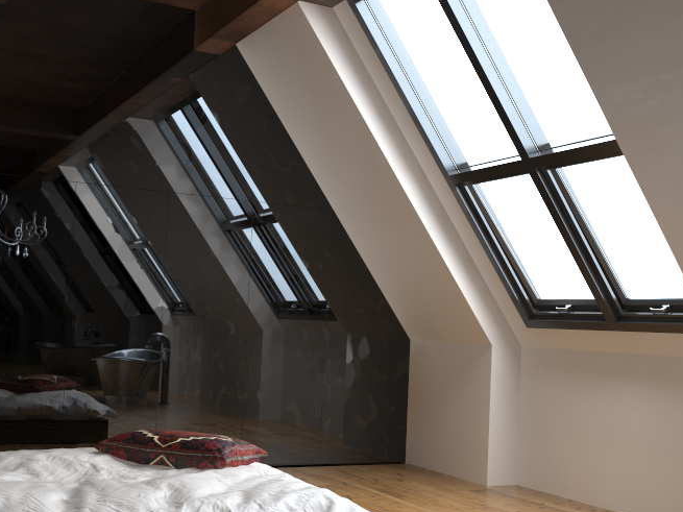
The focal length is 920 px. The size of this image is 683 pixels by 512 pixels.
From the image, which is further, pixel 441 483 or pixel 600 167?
pixel 441 483

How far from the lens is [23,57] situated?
6.25 metres

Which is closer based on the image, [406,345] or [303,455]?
[303,455]

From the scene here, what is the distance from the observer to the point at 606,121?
16.2ft

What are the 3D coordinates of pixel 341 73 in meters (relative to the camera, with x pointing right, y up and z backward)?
(0.00, 1.20, -6.15)

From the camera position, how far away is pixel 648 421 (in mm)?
5638

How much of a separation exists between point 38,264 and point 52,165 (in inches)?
27.0

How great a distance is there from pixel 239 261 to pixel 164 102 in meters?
1.28

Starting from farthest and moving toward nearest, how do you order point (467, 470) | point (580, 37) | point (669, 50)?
1. point (467, 470)
2. point (580, 37)
3. point (669, 50)

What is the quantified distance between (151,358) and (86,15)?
245 centimetres

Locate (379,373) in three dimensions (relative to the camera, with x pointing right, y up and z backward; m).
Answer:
(0.30, -0.95, -7.43)

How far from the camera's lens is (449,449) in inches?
275

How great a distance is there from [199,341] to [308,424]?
1.10 m

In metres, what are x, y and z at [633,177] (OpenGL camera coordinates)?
(1.57, 0.42, -5.03)

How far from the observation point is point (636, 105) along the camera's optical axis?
14.3ft

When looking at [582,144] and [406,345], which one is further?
[406,345]

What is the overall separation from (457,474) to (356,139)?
2595mm

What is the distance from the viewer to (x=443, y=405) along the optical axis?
7095 millimetres

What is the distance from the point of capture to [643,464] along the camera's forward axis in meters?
5.64

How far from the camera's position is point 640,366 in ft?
18.8

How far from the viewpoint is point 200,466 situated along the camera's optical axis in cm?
427

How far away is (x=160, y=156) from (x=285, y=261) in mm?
1232

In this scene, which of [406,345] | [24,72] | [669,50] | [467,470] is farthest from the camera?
[406,345]
